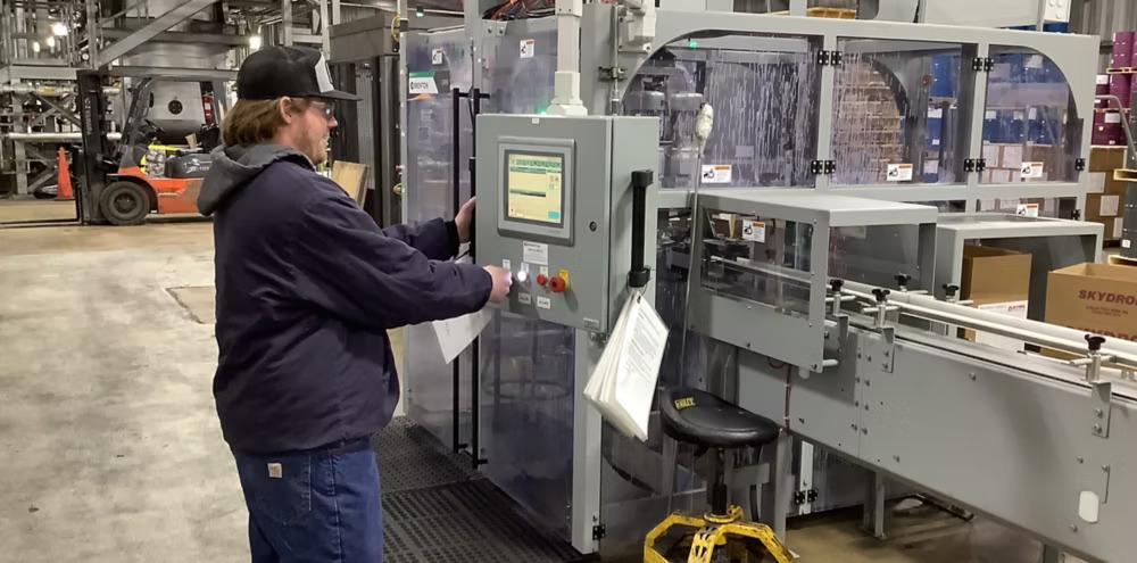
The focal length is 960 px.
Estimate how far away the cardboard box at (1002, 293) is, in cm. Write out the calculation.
Endpoints: (999, 248), (988, 344)
Physical size ≈ 32.3 cm
Apparent size = √((999 - 988)² + (344 - 248)²) = 97 px
Depth = focal length · physical size / apparent size = 960 · 32.3 / 97 = 319.7 cm
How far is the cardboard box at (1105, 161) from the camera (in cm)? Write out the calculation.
Endpoints: (1089, 159), (1125, 159)
Physical size ≈ 35.1 cm
Apparent size = 1125 - 1089 = 36 px
Depth = focal length · physical size / apparent size = 960 · 35.1 / 36 = 936.0 cm
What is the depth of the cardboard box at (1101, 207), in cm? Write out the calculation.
Endpoints: (1085, 207), (1121, 207)
Physical size ≈ 35.6 cm
Apparent size = 1121 - 1085 = 36 px
Depth = focal length · physical size / apparent size = 960 · 35.6 / 36 = 949.3 cm
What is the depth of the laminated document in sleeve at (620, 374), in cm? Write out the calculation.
Endpoints: (640, 291), (614, 427)
Physical size ≈ 31.0 cm
Apparent size = √((640 - 614)² + (427 - 291)²) = 138 px
Depth = focal length · physical size / apparent size = 960 · 31.0 / 138 = 215.7 cm
